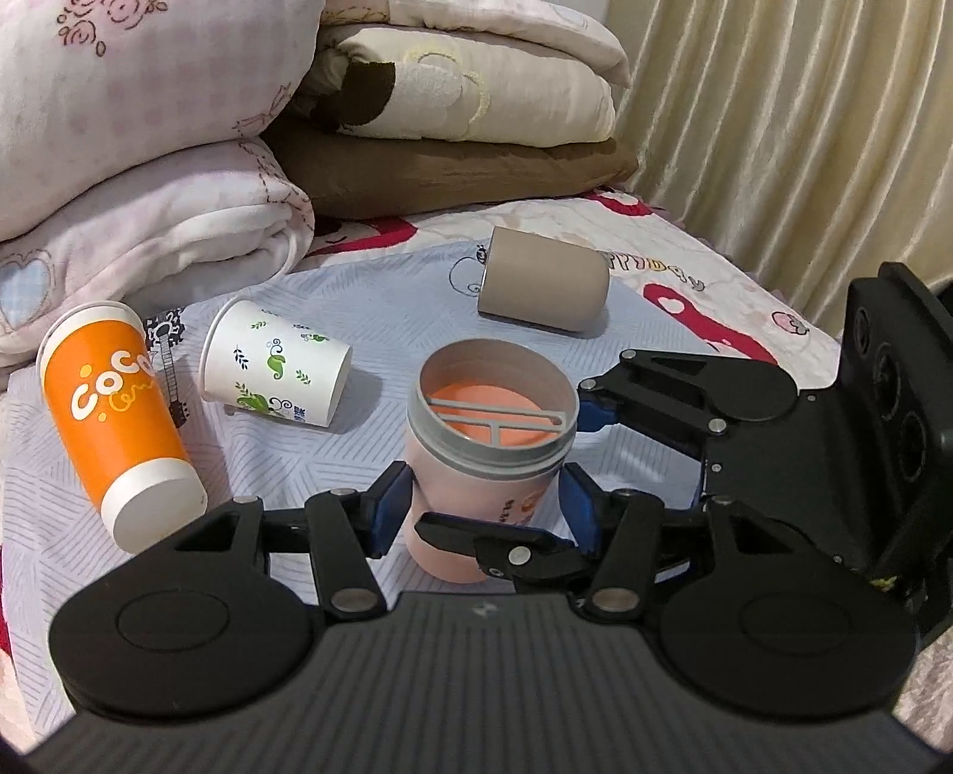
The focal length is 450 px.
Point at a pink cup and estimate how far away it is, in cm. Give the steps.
Position in the image: (491, 412)
Edge pixels: (408, 422), (542, 495)
Size in pixels = sqrt((542 - 408)^2 + (495 - 422)^2) = 153 px
Physical size: about 5.2 cm
Depth = focal length * physical size / size in pixels = 450 * 5.2 / 153 = 15.3 cm
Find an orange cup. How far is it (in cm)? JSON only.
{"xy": [137, 474], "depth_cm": 14.7}
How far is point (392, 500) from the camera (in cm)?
11.9
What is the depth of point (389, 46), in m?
0.385
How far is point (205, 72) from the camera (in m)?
0.216
